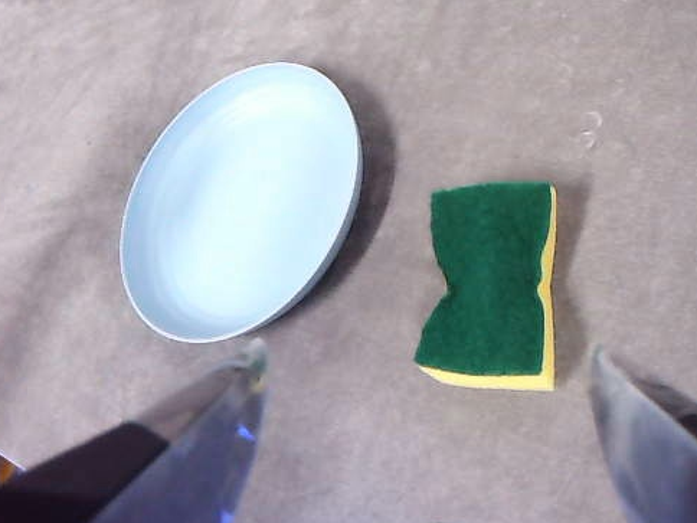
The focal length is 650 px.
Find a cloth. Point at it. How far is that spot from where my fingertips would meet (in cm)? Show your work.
Where the fingertips would meet: at (430, 362), depth ≈ 13.4 cm
Cloth: at (488, 284), depth ≈ 31.7 cm
Forward = object depth - fingertip depth = 31.7 - 13.4 = 18.3 cm
Right of the fingertips ≈ 2.9 cm
Down from the fingertips ≈ -0.3 cm
Straight-line distance = sqrt(forward^2 + right^2 + down^2) = sqrt(18.3^2 + 2.9^2 + (-0.3)^2) = 18.5 cm
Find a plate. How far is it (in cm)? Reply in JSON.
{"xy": [241, 200], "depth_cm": 45.9}
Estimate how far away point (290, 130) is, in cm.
45.9
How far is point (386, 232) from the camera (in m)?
0.403
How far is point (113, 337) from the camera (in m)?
0.481
